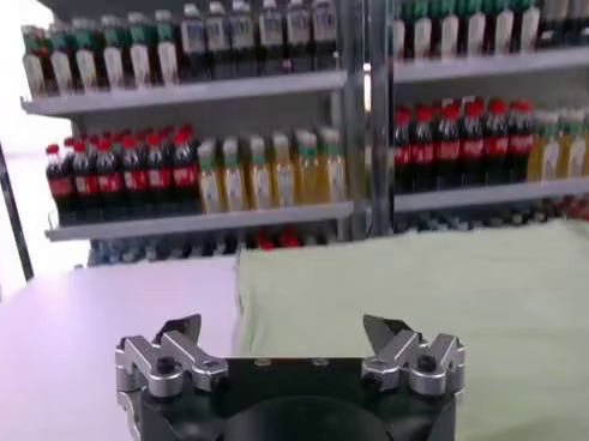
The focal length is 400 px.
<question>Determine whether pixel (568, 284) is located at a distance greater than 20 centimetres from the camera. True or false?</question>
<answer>True</answer>
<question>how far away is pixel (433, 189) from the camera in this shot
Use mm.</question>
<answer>Roughly 1209 millimetres from the viewpoint.</answer>
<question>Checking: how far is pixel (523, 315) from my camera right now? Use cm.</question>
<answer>About 41.9 centimetres.</answer>
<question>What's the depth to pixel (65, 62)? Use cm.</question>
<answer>102.7 centimetres.</answer>
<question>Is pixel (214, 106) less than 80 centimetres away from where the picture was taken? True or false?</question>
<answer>False</answer>
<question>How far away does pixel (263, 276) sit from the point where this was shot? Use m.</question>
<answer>Depth: 0.533 metres.</answer>
